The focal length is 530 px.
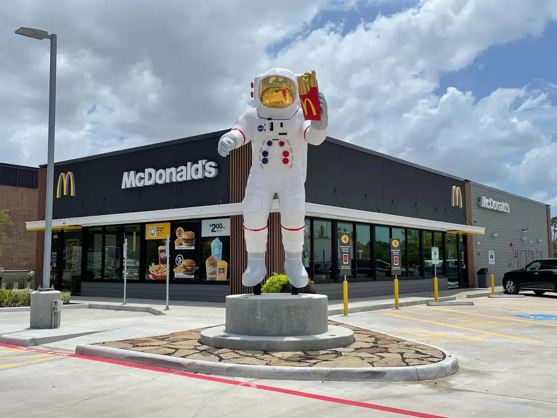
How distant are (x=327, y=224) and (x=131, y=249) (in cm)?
790

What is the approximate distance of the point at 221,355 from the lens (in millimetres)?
7742

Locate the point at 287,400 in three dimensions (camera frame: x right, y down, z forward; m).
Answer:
(0.09, 2.03, 5.63)

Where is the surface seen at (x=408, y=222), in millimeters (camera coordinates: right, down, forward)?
(5449, 570, 22234)

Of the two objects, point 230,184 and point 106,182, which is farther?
point 106,182

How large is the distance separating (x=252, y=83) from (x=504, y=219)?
27.5m

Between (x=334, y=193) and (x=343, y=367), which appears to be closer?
(x=343, y=367)

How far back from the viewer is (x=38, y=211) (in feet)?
81.1

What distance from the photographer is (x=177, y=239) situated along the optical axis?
19.5 meters

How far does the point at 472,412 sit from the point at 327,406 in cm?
141

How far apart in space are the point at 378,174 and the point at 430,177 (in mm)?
5051

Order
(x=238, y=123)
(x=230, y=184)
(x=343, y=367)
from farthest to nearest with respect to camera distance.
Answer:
(x=230, y=184) → (x=238, y=123) → (x=343, y=367)

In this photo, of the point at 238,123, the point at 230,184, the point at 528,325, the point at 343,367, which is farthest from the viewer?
the point at 230,184

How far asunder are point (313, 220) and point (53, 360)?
36.9 ft

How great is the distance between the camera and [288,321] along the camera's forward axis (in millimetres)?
8695

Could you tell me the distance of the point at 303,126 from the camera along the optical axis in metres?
9.27

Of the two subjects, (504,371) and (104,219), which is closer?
(504,371)

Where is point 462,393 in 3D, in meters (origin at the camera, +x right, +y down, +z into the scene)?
(2.06, 2.07, 5.96)

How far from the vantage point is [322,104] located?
27.3 feet

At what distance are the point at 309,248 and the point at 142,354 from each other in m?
10.8

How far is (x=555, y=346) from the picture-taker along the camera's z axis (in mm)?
9414

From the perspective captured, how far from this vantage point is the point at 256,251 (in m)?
9.69

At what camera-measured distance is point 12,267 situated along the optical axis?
33000 millimetres
